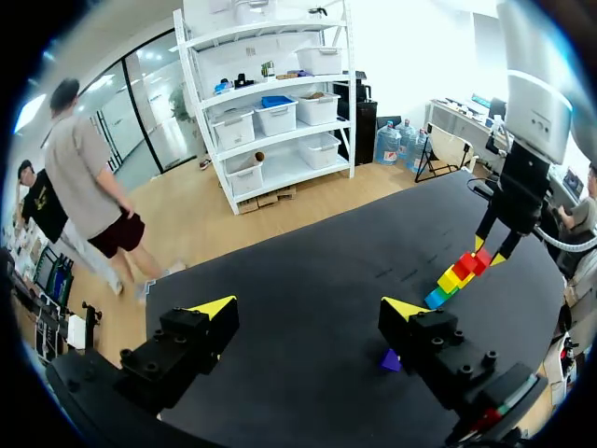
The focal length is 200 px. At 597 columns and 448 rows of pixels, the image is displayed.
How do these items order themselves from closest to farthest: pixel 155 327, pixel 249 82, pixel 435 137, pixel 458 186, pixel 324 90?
1. pixel 155 327
2. pixel 458 186
3. pixel 249 82
4. pixel 435 137
5. pixel 324 90

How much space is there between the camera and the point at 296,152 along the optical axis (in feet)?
6.192

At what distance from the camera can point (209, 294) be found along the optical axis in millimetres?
354

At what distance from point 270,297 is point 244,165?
1.337 metres

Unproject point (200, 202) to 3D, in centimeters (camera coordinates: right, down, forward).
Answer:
(-110.6, -26.8, 179.6)

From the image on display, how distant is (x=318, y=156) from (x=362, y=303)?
1440 millimetres

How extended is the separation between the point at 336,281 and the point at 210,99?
49.96 inches

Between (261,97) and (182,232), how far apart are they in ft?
4.454

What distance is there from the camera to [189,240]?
1.461m

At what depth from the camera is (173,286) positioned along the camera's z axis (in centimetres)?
36.7

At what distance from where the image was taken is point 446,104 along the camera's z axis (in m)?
1.633

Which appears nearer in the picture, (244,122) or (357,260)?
(357,260)

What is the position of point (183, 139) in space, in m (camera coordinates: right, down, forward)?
(-1.874, -1.336, 2.308)

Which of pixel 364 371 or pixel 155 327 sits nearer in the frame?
pixel 364 371

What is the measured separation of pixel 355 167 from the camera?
1937mm

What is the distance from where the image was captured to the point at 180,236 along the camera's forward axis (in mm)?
1498

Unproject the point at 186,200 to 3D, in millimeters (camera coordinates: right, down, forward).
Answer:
(-1331, -306, 1844)

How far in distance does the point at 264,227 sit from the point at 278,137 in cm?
68.3

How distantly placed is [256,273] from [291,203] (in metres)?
1.288

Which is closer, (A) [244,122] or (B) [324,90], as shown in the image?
(A) [244,122]

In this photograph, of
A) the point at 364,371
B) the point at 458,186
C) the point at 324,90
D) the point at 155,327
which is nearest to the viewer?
the point at 364,371

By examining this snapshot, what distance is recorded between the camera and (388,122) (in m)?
1.715

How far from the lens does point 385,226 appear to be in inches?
17.29
